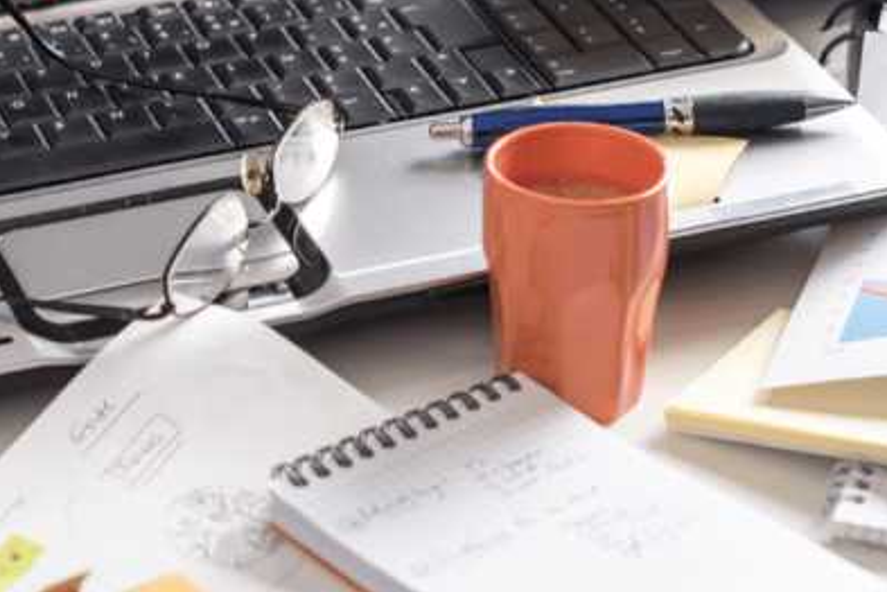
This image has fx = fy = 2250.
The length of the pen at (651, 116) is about 5.2 inches.
